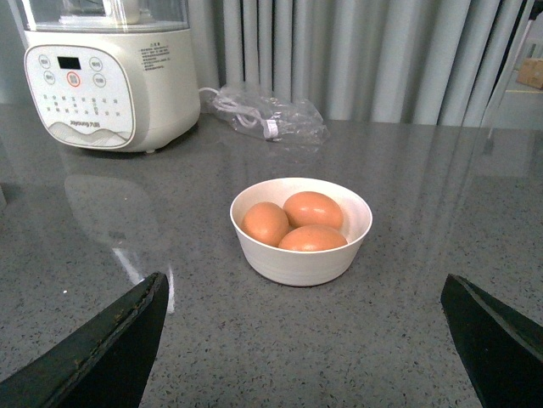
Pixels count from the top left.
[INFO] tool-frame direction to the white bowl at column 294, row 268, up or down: down
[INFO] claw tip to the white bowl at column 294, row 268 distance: 0.153m
